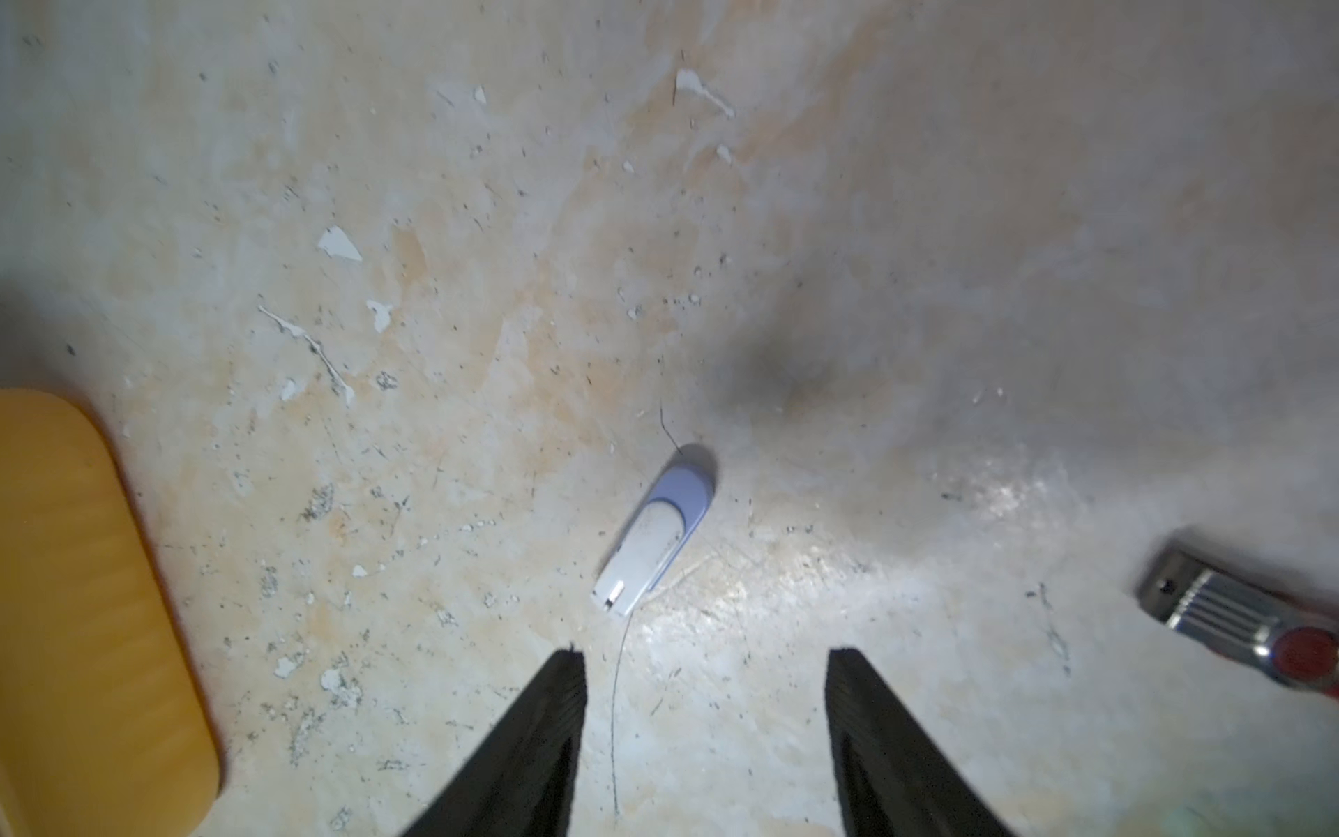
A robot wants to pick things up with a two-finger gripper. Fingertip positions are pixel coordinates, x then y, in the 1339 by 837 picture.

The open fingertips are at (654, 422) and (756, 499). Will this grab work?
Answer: No

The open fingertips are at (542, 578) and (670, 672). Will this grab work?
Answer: No

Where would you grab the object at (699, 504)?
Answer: [[605, 507], [700, 582]]

